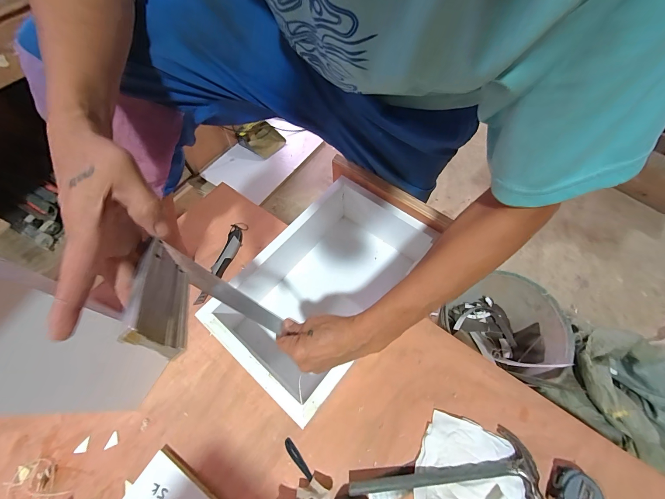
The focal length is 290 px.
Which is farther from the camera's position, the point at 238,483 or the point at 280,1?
the point at 238,483

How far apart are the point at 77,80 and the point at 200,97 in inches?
6.44

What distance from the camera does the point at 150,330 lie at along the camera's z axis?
0.205 metres

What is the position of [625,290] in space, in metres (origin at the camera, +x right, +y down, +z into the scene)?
(1.108, 0.154, 1.085)

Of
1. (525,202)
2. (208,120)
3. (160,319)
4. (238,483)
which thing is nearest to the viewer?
(160,319)

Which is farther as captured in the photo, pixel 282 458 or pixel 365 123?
pixel 282 458

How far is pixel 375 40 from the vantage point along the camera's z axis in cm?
22.0

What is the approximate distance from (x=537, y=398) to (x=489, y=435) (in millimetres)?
123

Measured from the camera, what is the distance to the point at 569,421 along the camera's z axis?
1.701ft

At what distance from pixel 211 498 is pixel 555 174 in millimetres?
659

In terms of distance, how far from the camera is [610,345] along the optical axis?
728 millimetres

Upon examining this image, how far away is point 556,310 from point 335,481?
0.679 m

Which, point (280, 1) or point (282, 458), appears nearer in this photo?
point (280, 1)

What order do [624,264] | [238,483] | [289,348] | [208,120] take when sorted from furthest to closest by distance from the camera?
[624,264] > [238,483] > [208,120] > [289,348]

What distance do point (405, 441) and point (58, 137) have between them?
62.3 cm

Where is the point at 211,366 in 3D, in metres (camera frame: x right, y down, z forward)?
(-0.253, 0.245, 0.601)

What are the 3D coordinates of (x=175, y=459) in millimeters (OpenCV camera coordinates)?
(-280, 373, 511)

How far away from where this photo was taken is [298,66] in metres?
0.404

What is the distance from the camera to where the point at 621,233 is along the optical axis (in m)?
1.179

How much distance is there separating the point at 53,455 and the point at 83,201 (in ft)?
2.006

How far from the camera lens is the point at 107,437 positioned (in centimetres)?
54.3

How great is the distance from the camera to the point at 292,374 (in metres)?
0.567

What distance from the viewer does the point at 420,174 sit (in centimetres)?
55.5
